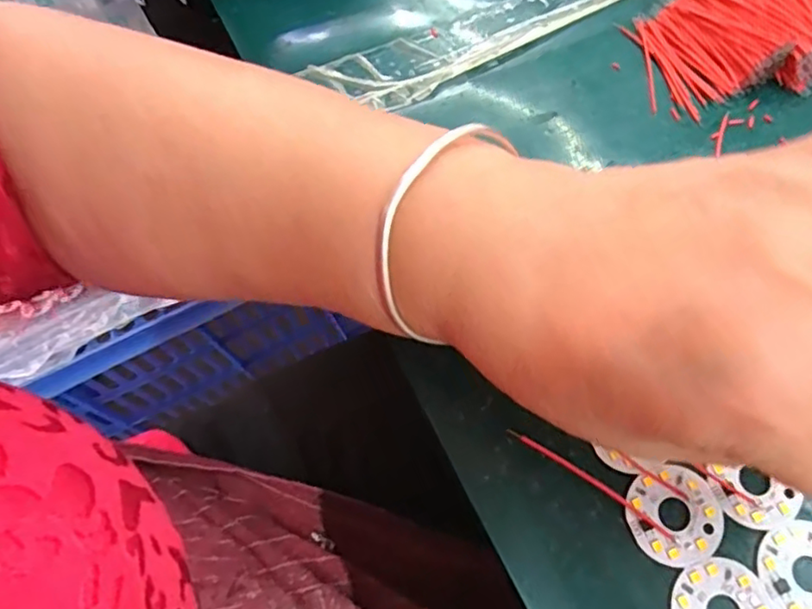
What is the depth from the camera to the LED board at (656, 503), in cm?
19.9
